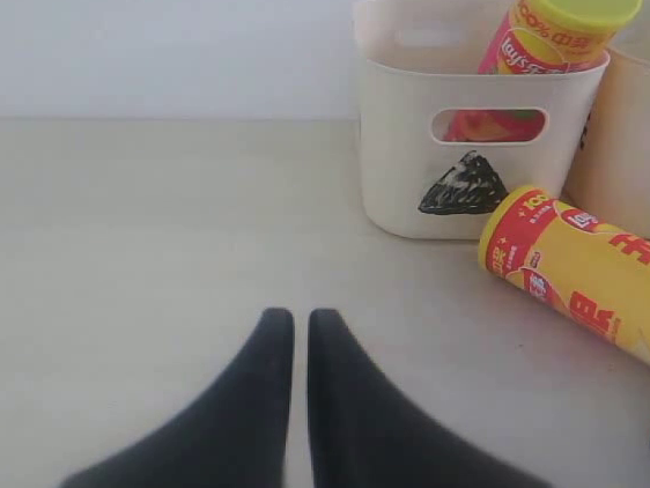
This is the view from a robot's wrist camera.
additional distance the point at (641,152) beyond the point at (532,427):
97 mm
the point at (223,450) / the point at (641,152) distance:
449 mm
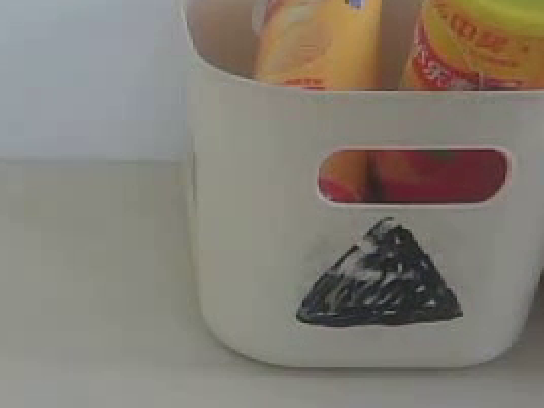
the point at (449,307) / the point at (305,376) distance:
73 mm
